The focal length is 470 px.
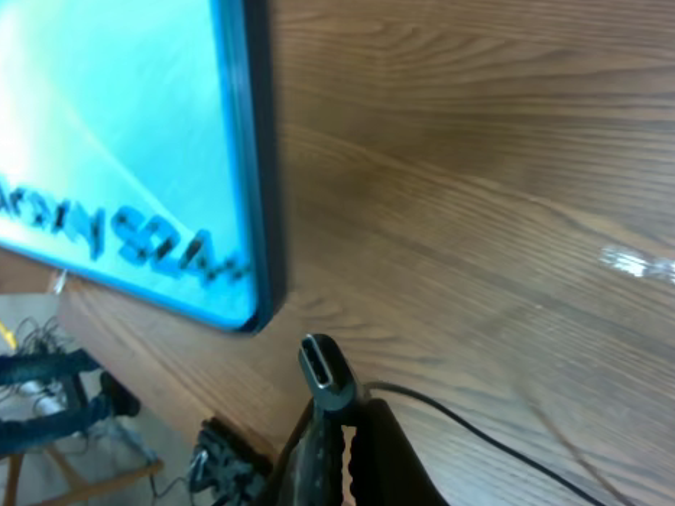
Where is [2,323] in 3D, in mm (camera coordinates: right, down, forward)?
(-1933, 405, 2789)

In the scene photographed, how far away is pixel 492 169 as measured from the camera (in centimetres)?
40.0

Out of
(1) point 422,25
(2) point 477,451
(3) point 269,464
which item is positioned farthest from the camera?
(3) point 269,464

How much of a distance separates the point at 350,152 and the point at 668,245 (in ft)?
0.959

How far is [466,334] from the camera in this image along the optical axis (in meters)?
0.411

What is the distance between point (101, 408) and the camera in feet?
6.519

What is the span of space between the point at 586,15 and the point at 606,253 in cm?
19.0

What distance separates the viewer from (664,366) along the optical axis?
32.6cm

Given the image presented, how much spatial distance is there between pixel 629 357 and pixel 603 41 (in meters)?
0.244

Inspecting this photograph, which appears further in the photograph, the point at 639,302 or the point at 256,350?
the point at 256,350

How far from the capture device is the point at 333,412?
82 millimetres

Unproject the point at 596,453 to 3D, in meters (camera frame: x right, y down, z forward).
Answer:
(0.200, 0.155, 0.350)

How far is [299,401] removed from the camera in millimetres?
516

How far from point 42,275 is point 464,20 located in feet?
2.407

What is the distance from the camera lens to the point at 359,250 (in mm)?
476

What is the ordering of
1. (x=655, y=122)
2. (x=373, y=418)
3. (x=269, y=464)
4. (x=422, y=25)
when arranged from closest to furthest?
1. (x=373, y=418)
2. (x=655, y=122)
3. (x=422, y=25)
4. (x=269, y=464)

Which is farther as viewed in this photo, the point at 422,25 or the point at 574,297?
the point at 422,25

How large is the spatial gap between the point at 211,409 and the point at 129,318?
203mm

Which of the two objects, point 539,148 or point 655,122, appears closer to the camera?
point 655,122

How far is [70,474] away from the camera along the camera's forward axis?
1846 millimetres

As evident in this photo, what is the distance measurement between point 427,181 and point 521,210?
0.091 metres

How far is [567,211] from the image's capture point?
36.5 centimetres

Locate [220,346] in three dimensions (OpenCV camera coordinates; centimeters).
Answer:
(-14.4, 11.5, 58.8)
